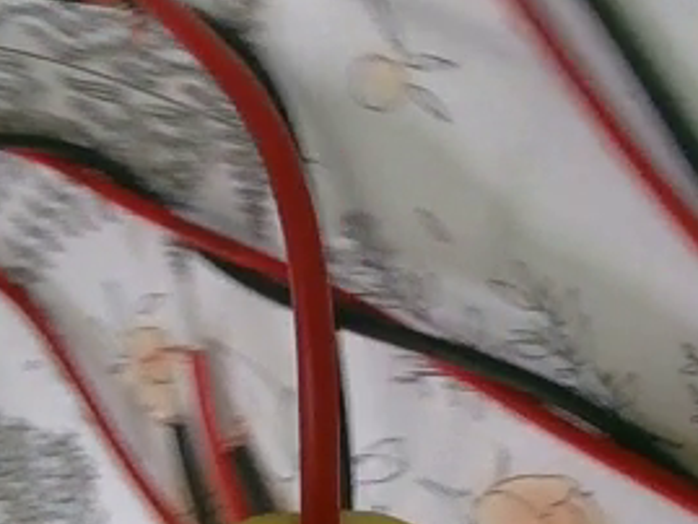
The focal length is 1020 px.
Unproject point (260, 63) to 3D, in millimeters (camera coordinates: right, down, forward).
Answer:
(-14, -30, 152)

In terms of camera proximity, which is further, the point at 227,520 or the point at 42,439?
the point at 42,439

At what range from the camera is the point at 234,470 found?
169mm

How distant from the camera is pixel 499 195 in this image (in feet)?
0.444

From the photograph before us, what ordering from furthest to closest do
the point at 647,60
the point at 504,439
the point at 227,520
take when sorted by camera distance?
the point at 227,520 > the point at 504,439 > the point at 647,60

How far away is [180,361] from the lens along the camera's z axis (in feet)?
0.572

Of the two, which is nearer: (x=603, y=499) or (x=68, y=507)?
(x=603, y=499)

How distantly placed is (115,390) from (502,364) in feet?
0.261

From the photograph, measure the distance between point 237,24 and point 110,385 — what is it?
72 millimetres

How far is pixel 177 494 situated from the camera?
0.181 meters

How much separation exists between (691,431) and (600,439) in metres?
0.011

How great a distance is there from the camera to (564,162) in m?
0.129

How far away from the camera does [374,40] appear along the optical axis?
0.462 feet

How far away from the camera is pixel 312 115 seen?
0.489ft

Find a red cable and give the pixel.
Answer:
(294, 237)

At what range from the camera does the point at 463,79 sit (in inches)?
5.31

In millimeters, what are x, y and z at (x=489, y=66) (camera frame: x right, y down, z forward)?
(18, -26, 132)
